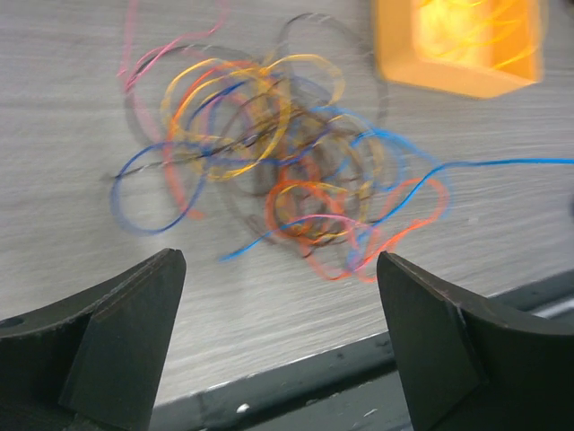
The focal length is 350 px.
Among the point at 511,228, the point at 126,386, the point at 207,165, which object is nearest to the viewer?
the point at 126,386

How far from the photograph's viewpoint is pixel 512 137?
1.464 ft

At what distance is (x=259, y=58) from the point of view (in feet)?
1.00

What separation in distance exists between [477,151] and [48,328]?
0.46m

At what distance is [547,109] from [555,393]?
0.56 metres

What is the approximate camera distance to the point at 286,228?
0.31 meters

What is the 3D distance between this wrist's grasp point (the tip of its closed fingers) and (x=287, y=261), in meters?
0.16

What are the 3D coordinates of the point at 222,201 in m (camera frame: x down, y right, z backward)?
(-0.013, -0.053, -0.288)

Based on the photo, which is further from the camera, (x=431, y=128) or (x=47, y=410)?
(x=431, y=128)

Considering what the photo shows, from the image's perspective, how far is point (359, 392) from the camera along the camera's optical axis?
13.36 inches

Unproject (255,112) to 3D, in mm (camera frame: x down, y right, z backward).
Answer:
(-90, -28, -301)

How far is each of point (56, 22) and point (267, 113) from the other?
0.16 m

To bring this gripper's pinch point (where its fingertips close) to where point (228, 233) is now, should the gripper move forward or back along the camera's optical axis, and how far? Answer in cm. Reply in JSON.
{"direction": "forward", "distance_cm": 14.0}

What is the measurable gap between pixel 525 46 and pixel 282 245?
1.209ft

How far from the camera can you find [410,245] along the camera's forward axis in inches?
14.58

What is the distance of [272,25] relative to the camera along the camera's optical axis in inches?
12.23

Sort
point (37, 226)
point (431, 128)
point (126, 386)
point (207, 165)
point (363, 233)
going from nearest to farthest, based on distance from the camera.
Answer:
1. point (126, 386)
2. point (37, 226)
3. point (207, 165)
4. point (363, 233)
5. point (431, 128)

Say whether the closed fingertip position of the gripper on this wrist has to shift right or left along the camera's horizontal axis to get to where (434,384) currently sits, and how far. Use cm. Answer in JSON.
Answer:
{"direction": "right", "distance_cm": 4.3}

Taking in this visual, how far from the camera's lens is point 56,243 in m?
0.24

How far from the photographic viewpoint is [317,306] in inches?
12.68

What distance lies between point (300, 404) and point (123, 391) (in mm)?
261

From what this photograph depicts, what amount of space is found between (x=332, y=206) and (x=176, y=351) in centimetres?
18.0

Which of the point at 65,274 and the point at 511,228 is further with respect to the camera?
the point at 511,228

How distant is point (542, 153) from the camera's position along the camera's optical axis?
0.47m

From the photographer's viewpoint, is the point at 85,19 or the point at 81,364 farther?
the point at 85,19

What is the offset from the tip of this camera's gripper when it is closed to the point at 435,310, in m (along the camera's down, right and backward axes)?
(0.006, 0.043, 0.056)

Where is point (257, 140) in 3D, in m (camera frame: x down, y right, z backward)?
(-0.066, -0.026, -0.301)
